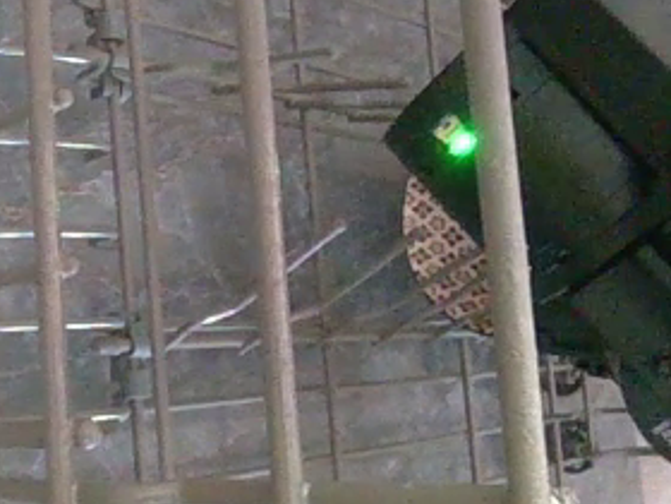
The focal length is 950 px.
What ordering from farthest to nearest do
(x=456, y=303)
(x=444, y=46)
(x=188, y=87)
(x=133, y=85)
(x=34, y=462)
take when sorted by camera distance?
(x=444, y=46) > (x=456, y=303) > (x=188, y=87) > (x=133, y=85) > (x=34, y=462)

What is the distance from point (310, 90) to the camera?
0.476 metres

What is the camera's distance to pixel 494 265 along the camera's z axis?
0.379ft

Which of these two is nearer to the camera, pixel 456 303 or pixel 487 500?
pixel 487 500

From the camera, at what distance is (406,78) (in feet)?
1.825

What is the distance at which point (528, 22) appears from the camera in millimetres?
223

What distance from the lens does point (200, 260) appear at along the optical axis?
404mm

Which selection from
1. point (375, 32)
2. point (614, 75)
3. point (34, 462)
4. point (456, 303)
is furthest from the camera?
point (375, 32)

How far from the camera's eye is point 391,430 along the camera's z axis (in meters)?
0.491

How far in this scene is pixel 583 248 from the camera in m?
0.228

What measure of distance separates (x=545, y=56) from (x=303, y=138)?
25.6 cm

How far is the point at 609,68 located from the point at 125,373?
0.218 metres

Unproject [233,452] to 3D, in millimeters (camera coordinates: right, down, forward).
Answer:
(-44, 86, 400)

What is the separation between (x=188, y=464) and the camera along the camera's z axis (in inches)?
14.89

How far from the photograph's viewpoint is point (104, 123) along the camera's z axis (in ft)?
1.227

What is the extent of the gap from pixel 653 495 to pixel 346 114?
0.409 metres

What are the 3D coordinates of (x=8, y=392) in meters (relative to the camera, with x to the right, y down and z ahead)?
(-0.115, 0.049, 0.319)

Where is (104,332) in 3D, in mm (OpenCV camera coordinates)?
(-89, 31, 355)

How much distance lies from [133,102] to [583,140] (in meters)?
0.213

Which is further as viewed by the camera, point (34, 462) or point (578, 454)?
point (578, 454)

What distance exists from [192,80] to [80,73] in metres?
0.064

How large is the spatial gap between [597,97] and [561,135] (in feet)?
0.036

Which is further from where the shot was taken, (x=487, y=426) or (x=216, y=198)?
(x=487, y=426)
